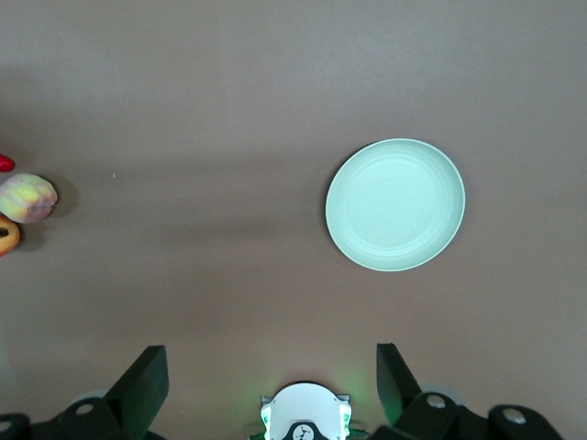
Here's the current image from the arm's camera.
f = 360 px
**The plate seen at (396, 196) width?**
22.5 cm

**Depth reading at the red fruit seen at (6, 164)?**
59.0 cm

